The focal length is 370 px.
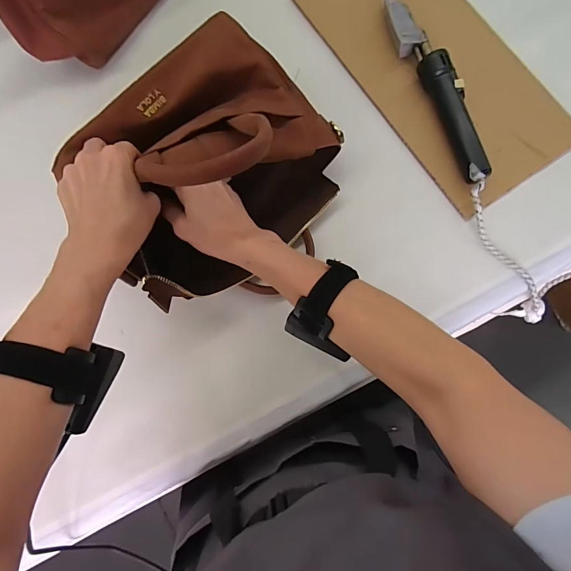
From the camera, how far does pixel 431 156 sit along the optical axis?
0.47 m

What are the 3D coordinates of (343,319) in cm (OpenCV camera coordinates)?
(4.5, 2.7, 27.9)

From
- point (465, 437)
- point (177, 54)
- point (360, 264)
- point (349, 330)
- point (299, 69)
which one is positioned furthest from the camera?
point (299, 69)

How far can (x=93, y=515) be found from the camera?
40.7 cm

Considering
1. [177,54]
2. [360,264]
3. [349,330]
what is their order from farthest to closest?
[360,264] > [177,54] > [349,330]

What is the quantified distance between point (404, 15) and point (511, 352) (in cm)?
139.5

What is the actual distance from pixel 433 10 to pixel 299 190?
33.9cm

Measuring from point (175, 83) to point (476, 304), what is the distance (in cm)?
41.9

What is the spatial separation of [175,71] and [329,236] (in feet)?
0.77

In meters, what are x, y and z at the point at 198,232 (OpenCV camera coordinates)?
(-0.078, -0.046, 0.339)

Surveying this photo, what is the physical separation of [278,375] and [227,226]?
19.7 cm

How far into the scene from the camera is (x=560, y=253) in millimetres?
446

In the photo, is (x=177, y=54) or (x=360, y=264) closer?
(x=177, y=54)

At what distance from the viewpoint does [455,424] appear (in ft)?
0.71

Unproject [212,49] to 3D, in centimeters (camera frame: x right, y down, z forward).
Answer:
(-7.2, -23.3, 38.8)

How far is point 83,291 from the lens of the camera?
25.9 centimetres

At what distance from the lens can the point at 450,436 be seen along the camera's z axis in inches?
8.74

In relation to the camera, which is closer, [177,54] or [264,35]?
[177,54]

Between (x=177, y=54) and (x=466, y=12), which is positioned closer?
(x=177, y=54)

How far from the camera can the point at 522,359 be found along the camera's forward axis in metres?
1.43

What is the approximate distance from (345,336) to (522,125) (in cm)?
39.5

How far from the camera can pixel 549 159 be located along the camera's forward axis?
0.46 metres

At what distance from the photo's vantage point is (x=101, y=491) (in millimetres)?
419
